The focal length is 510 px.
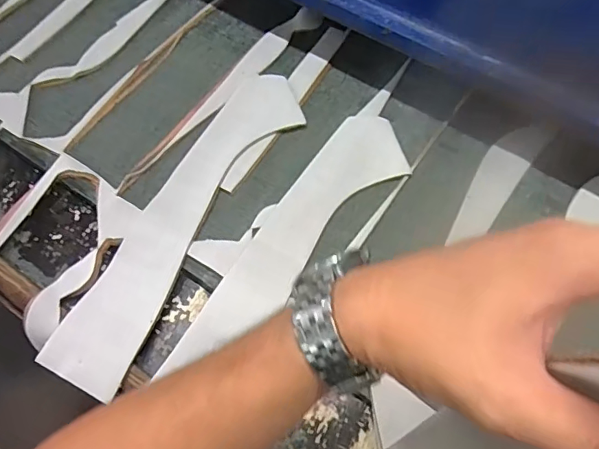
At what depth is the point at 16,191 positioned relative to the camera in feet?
2.06

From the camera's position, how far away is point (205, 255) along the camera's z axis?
1.864ft

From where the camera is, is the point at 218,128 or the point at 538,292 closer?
the point at 538,292

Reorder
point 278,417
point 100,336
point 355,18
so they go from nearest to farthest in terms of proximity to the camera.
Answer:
point 278,417 < point 100,336 < point 355,18

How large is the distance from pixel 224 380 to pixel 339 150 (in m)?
0.45

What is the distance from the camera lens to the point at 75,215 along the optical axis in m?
0.61

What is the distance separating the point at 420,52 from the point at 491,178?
0.570 feet

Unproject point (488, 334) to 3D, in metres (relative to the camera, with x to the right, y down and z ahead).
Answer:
(0.066, 0.039, 0.184)

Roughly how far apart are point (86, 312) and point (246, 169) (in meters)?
0.25

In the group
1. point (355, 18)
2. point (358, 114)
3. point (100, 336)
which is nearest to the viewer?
point (100, 336)

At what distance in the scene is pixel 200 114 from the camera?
0.65 metres

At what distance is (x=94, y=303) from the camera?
1.731 ft

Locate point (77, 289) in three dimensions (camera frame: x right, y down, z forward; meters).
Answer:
(-0.244, 0.071, 0.542)

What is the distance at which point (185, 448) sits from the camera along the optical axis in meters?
0.23

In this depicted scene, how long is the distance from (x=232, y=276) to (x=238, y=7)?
1.448 ft

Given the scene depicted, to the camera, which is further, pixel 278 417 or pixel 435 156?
pixel 435 156

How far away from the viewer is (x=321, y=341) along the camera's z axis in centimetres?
21.7

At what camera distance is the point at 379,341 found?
20.5 cm

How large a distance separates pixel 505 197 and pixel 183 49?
47.5 centimetres

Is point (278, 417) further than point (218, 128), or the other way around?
point (218, 128)

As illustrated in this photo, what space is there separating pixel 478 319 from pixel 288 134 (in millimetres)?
488

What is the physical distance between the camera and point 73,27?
2.462 feet

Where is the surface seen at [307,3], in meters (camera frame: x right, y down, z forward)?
(0.009, -0.272, 0.626)
